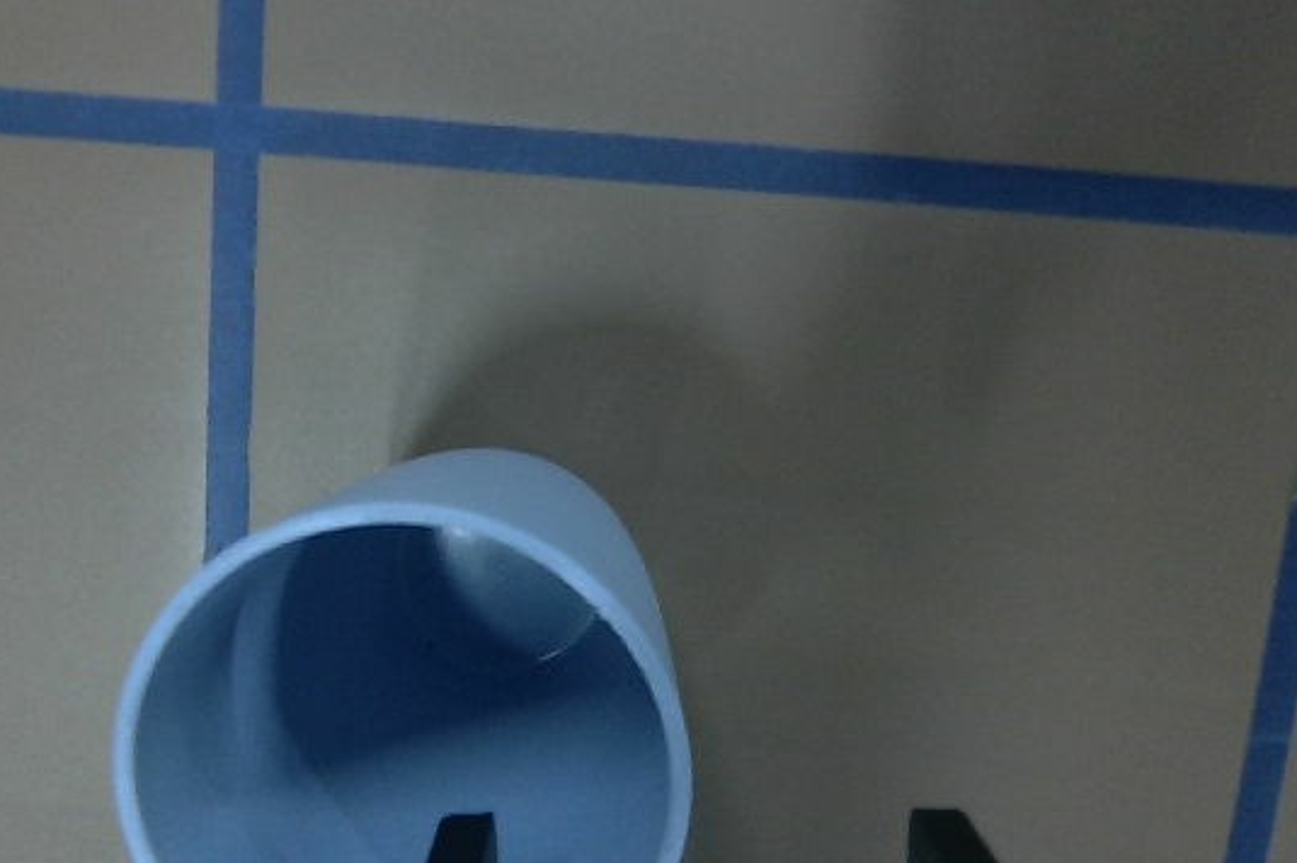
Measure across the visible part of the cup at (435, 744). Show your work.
Physical size ≈ 7.7 cm
Edges: (122, 823), (674, 685)
Size in the image = sqrt((674 - 122)^2 + (823 - 685)^2) = 569 px
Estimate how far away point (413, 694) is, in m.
0.23
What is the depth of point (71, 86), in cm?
23.9
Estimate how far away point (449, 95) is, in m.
0.24
